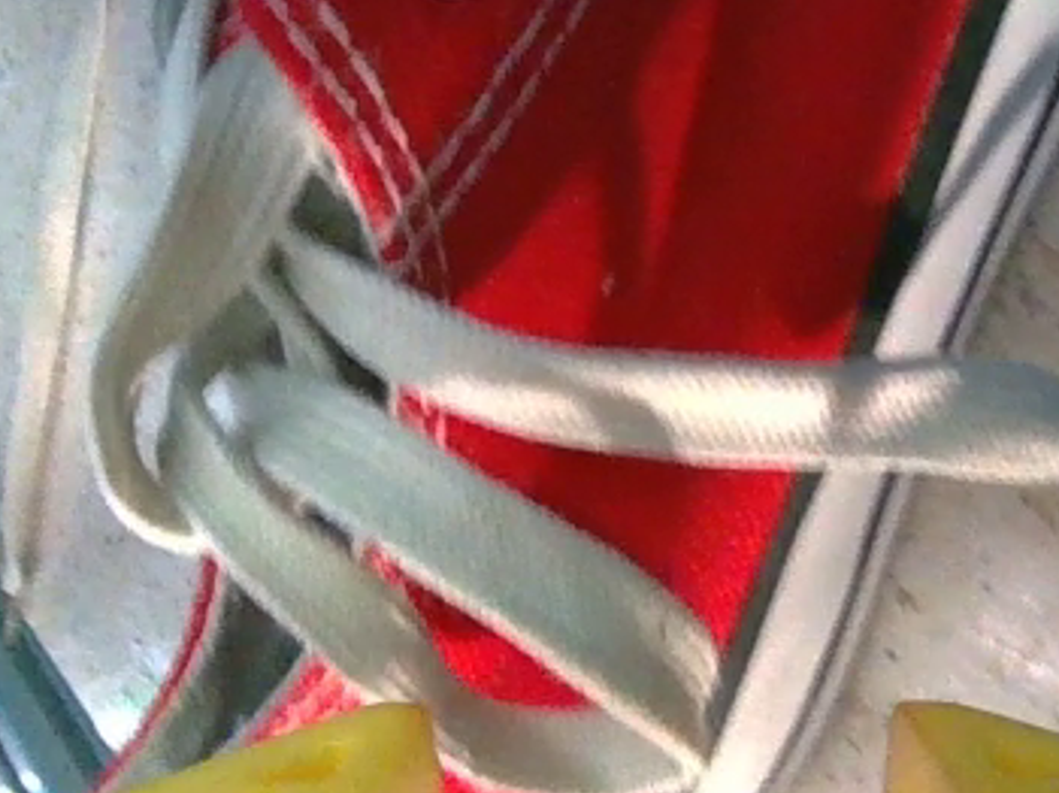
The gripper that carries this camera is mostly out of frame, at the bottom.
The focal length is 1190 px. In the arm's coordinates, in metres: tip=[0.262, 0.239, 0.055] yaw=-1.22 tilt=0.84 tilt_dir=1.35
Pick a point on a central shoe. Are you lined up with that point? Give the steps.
Central shoe: at (642, 55)
Spot straight below the gripper: (685, 752)
Offset right in the picture: about -0.003 m
Offset up in the picture: about 0.055 m
Picture right, in the arm's axes = (cos(yaw), sin(yaw)) = (cos(-1.22), sin(-1.22)) = (0.344, -0.939)
Picture up, in the arm's axes = (-sin(yaw), cos(yaw)) = (0.939, 0.344)
Move = offset right * picture right + offset up * picture up = -0.003 * (0.344, -0.939) + 0.055 * (0.939, 0.344) = (0.051, 0.022) m
Target = tip + move = (0.262, 0.239) + (0.051, 0.022) = (0.313, 0.261) m
Length of the move = sqrt(0.051^2 + 0.022^2) = 0.056 m
Lined up (within 0.02 m)? 0.056 >= 0.02, so no
